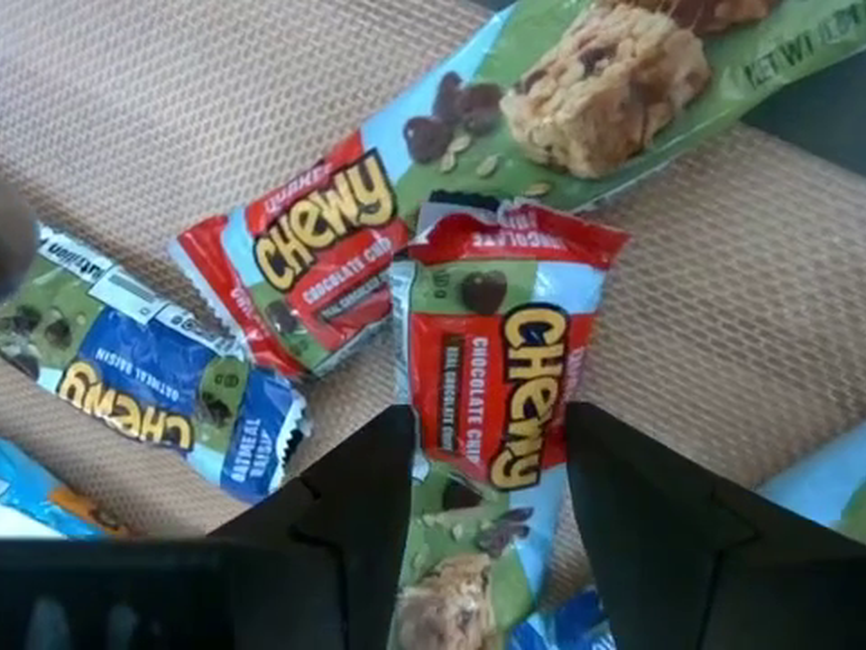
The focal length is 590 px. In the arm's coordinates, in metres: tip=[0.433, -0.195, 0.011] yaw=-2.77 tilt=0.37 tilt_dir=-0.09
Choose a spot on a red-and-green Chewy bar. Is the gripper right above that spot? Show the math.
Red-and-green Chewy bar: at (495, 390)
Where the gripper would land: (495, 432)
Gap right in the picture ≈ 0.002 m
Gap up in the picture ≈ 0.011 m
Picture right, in the arm's axes = (cos(yaw), sin(yaw)) = (cos(-2.77), sin(-2.77)) = (-0.932, -0.363)
Picture up, in the arm's axes = (-sin(yaw), cos(yaw)) = (0.363, -0.932)
Move = gap right × picture right + gap up × picture up = 0.002 × (-0.932, -0.363) + 0.011 × (0.363, -0.932) = (0.002, -0.011) m
Goal = tip + move = (0.433, -0.195) + (0.002, -0.011) = (0.435, -0.206) m
Distance to move = √(0.002² + (-0.011)²) = 0.011 m
Lined up (within 0.02 m)? 0.011 < 0.02, so yes
